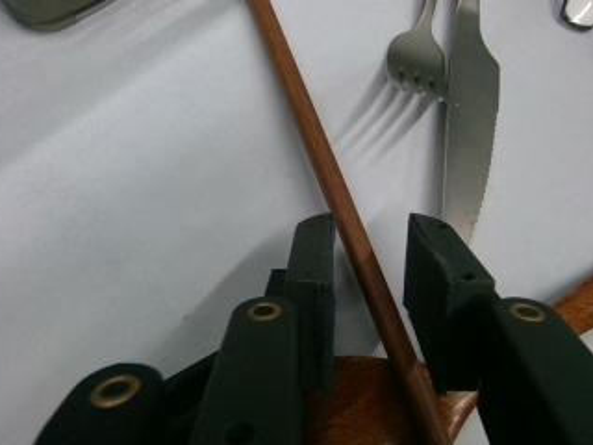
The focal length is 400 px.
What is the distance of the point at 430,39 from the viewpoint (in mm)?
158

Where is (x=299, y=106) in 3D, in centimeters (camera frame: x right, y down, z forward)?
(0.1, -3.9, 13.5)

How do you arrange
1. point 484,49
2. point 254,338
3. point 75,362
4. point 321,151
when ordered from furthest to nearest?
point 484,49
point 321,151
point 75,362
point 254,338

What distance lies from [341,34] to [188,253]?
10.4 cm

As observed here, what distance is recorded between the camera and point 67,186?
12.3 cm

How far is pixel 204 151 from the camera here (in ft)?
0.433

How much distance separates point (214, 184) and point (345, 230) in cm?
4.7

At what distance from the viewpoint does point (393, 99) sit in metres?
0.147

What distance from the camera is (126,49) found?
0.144 meters

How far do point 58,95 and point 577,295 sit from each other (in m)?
0.176

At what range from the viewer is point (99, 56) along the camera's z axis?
0.463 feet

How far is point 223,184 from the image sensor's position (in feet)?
0.421

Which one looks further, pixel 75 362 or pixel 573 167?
pixel 573 167

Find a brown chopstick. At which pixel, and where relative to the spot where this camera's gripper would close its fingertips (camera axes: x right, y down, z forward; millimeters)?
(314,139), offset (-15, -34, 19)

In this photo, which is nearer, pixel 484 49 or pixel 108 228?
pixel 108 228

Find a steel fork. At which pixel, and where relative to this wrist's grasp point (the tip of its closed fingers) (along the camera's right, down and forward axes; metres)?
[419, 63], offset (0.027, -0.068, 0.039)

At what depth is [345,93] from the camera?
0.146 meters

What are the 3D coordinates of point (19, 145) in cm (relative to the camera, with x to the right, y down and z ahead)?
(-8.1, -2.3, 12.6)

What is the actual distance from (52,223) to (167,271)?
0.114ft
